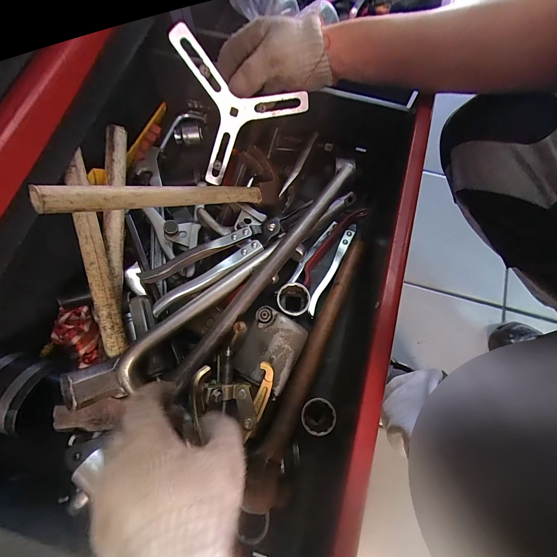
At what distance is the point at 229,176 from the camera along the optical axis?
0.43 meters

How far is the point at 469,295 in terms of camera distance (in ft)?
2.08

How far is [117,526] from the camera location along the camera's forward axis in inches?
6.94

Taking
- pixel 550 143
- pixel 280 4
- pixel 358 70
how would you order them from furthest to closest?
pixel 280 4 → pixel 358 70 → pixel 550 143

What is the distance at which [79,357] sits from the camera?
0.38 m

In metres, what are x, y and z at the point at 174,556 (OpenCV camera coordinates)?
(-0.060, 0.160, 0.163)

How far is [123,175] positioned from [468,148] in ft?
1.46

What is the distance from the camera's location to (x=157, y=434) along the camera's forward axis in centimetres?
20.7

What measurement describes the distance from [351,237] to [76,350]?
41.8 centimetres

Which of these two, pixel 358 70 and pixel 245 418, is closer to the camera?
pixel 245 418

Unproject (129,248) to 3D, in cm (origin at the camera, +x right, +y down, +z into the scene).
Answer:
(-21.7, -4.3, 41.2)

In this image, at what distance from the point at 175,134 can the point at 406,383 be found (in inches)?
19.70

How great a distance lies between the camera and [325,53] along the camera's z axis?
0.33 metres

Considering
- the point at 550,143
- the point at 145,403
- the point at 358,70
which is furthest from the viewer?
the point at 358,70

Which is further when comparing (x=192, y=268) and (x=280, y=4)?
(x=280, y=4)

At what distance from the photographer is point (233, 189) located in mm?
357

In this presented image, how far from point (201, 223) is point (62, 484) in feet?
1.15

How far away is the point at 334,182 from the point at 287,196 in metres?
0.10

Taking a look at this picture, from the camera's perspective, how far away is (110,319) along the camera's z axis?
335 millimetres

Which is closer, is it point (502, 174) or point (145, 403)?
point (145, 403)

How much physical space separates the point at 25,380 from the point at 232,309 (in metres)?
0.23

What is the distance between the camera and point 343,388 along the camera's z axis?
0.37m

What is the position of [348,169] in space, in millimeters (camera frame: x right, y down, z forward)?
(92, -144, 374)
